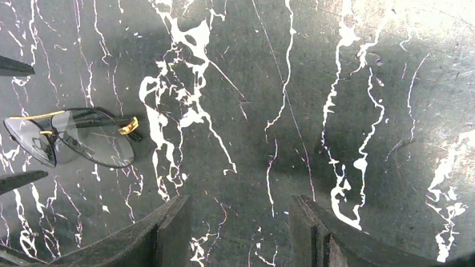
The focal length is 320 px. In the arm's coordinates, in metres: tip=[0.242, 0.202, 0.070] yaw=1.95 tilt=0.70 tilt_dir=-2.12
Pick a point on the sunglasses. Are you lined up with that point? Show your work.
Sunglasses: at (70, 137)
Where the gripper would land if it went straight down: (273, 159)
Error right in the image ≈ -0.183 m
Error up in the image ≈ -0.009 m (measured in the arm's xy plane; from this camera angle, the point appears above the landing spot)
Image right, in the arm's axes = (cos(yaw), sin(yaw)) = (cos(1.95), sin(1.95)) = (-0.370, 0.929)
Image up, in the arm's axes = (-sin(yaw), cos(yaw)) = (-0.929, -0.370)
Move = error right × image right + error up × image up = -0.183 × (-0.370, 0.929) + (-0.009) × (-0.929, -0.370) = (0.076, -0.167) m
New position = tip + move = (0.242, 0.202) + (0.076, -0.167) = (0.318, 0.035) m
Distance to move = √(0.076² + (-0.167)²) = 0.183 m
Lined up (within 0.02 m)? 0.183 ≥ 0.02, so no
